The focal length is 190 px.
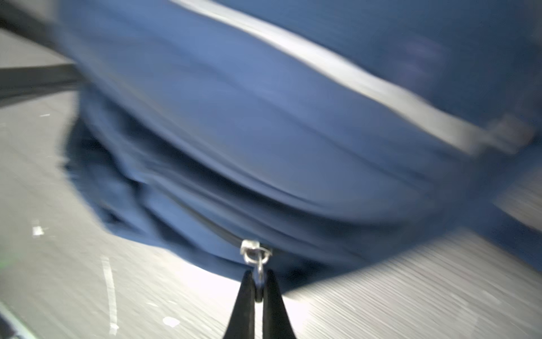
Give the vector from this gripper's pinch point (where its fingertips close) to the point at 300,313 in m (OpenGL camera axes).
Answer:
(0.036, -0.068, -0.074)

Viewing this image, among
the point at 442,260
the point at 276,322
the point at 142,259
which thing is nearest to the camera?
the point at 276,322

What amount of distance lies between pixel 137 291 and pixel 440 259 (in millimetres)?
280

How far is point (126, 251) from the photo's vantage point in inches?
7.98

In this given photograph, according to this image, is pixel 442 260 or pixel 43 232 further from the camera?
pixel 43 232

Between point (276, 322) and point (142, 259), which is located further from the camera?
point (142, 259)

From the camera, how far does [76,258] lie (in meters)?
0.215

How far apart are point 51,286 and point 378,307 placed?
350mm

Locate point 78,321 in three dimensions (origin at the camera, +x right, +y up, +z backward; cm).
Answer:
(-20.7, -16.0, -21.4)

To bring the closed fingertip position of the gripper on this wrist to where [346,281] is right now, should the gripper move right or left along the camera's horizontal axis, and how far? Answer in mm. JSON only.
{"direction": "right", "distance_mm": 74}

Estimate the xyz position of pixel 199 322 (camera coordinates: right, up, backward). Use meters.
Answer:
(-0.060, -0.140, -0.186)

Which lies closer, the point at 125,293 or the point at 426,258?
the point at 426,258

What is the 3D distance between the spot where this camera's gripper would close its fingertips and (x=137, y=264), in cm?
17.2

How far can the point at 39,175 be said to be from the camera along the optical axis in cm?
22.5

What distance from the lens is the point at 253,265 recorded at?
10.8cm

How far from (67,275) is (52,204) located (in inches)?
3.09

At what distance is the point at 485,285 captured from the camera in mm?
142

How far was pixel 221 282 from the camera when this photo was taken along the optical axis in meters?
0.182

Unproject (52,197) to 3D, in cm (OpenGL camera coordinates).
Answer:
(-24.4, -2.9, -22.1)

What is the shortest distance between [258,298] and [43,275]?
299 mm

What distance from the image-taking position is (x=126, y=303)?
202 millimetres

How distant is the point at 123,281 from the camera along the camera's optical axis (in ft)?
0.668

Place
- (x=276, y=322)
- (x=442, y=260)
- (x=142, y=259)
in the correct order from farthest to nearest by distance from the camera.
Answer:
1. (x=142, y=259)
2. (x=442, y=260)
3. (x=276, y=322)

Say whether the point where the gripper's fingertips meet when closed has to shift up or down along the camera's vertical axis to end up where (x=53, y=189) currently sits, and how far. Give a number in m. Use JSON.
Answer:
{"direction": "up", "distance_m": 0.030}

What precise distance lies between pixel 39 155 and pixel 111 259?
0.486 feet

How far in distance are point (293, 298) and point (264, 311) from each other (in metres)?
0.120

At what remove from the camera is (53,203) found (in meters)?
0.221
